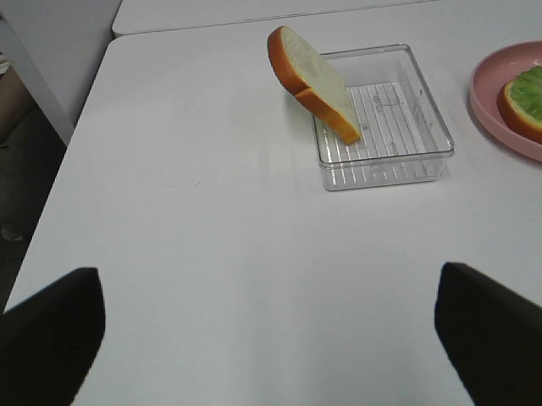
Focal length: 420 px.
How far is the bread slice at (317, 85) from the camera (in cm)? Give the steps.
Actual span ~ 14.5 cm
Endpoints: (268, 37), (360, 128)
Span in pixels = sqrt((360 - 268)**2 + (128 - 37)**2) = 129 px
Depth = focal length * actual span / span in pixels = 420 * 14.5 / 129 = 47.2 cm
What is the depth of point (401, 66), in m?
0.53
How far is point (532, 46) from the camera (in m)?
0.53
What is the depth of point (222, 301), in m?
0.38
